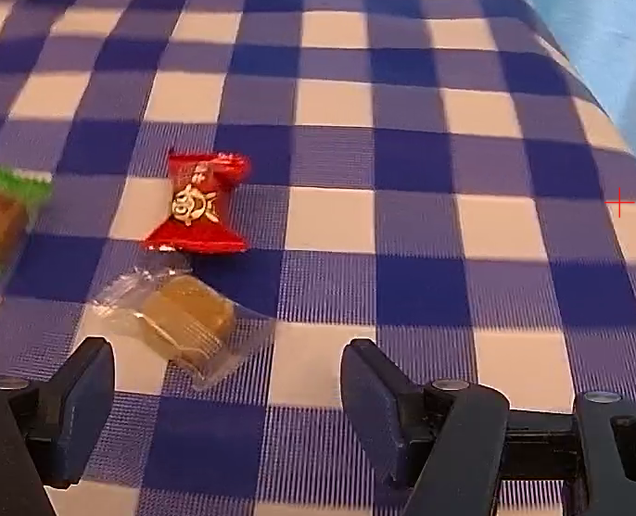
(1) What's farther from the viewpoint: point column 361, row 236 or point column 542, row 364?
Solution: Point column 361, row 236
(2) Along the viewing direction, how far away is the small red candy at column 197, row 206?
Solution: 20.2 cm
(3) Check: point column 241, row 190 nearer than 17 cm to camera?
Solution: No
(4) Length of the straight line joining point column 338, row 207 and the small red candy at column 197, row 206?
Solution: 4.9 cm
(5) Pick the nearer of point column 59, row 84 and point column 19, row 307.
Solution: Point column 19, row 307
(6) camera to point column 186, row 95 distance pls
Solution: 25.9 cm
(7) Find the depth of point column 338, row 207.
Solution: 22.6 cm
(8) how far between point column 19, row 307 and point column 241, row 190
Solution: 8.2 cm
